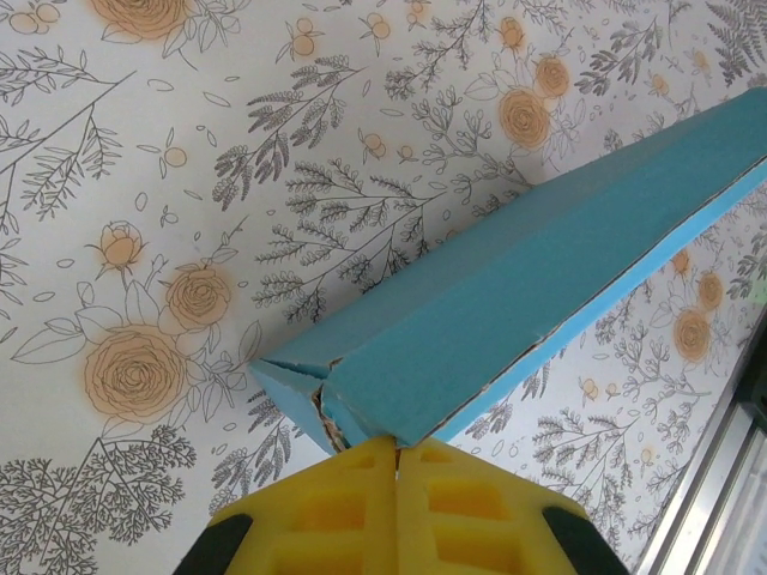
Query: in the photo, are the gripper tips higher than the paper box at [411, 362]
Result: no
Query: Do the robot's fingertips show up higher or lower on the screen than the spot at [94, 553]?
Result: higher
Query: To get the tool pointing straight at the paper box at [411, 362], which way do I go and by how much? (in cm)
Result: right 0.4, then up 0.8
